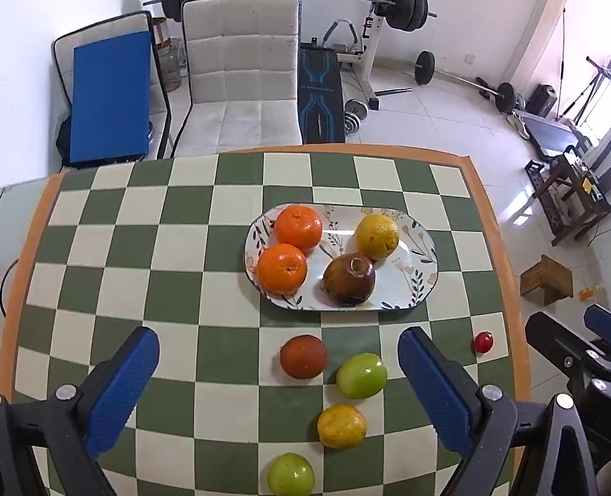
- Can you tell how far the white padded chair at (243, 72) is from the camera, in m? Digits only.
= 0.939
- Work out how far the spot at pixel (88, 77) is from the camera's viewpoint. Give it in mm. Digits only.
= 687
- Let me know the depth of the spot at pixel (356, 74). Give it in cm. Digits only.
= 196.8
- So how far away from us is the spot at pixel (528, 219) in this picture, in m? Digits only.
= 1.547
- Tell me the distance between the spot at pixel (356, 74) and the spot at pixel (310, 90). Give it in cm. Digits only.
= 71.6
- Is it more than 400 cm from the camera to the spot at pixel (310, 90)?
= No.
